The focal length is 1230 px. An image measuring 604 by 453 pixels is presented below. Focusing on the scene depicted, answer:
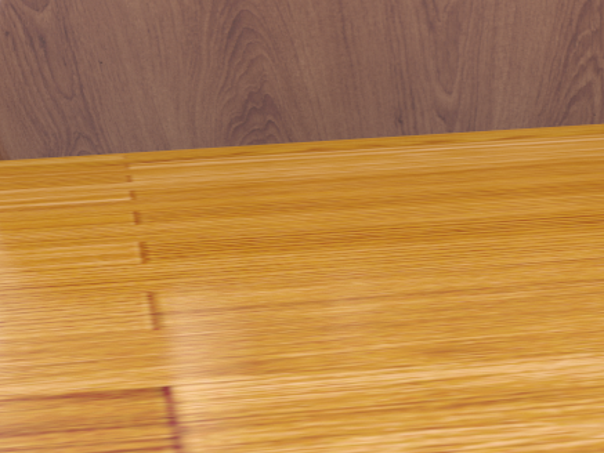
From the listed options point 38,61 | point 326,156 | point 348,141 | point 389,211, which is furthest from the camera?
point 38,61

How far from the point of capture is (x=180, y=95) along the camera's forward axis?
0.60 metres

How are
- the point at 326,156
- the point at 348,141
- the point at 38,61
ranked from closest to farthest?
the point at 326,156 → the point at 348,141 → the point at 38,61

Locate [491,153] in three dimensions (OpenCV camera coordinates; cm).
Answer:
(5, -2, 35)

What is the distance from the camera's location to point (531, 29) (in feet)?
2.06

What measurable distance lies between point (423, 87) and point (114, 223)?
0.41 meters

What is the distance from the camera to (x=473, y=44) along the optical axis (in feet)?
2.06

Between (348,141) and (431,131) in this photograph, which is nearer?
(348,141)

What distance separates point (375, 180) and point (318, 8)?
34 cm

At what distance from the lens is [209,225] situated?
0.22m

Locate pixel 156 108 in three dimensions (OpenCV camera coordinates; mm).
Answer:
(-71, -58, 597)

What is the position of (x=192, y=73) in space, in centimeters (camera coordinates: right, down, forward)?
(-5, -7, 60)

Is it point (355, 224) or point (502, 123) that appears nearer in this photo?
point (355, 224)

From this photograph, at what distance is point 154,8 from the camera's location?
0.60 m

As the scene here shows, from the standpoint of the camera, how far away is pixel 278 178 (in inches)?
12.0

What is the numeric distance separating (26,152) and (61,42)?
0.06 metres

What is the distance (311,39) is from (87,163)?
0.24 m

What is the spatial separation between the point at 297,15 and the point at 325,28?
2cm

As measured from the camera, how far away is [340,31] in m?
0.62

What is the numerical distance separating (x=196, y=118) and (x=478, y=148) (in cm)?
25

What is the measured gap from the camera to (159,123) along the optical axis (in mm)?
598

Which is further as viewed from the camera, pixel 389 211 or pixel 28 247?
pixel 389 211

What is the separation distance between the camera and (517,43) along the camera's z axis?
0.63 m
